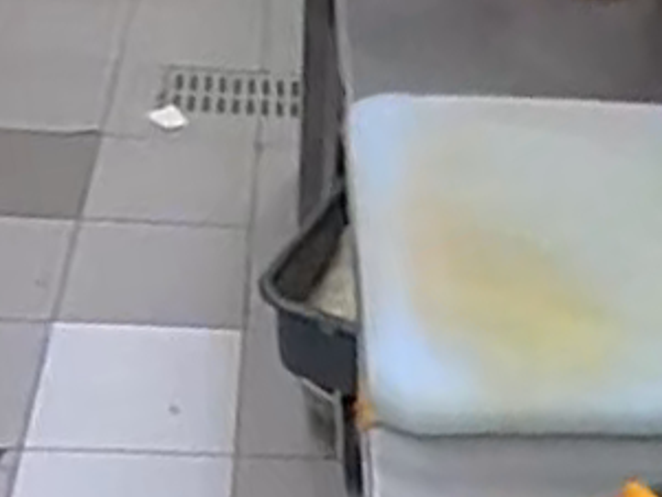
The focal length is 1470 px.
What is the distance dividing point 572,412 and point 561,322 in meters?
0.086

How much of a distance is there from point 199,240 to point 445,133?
5.438ft

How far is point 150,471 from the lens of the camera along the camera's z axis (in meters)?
2.152

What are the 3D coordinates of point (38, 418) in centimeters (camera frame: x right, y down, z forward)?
(-42.8, 25.0, 220.9)

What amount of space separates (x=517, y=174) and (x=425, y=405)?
0.266 m

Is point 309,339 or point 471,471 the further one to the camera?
point 309,339

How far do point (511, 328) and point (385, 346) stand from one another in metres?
0.098

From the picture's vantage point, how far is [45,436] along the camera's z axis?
7.220 ft

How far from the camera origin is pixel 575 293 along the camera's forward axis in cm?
104.5

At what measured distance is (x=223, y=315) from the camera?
254.2cm

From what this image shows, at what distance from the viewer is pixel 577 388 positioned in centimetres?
96.8

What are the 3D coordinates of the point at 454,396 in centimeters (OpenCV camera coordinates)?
(8.0, 9.6, 94.9)

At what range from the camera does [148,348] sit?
2.359 metres

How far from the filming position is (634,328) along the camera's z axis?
1020 millimetres

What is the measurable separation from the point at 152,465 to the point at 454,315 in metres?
1.256

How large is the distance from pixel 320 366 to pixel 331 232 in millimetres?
193

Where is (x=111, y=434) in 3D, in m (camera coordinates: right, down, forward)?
(-0.324, 0.275, 2.218)

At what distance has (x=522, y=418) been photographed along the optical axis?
0.948 metres

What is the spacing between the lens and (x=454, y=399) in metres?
0.949
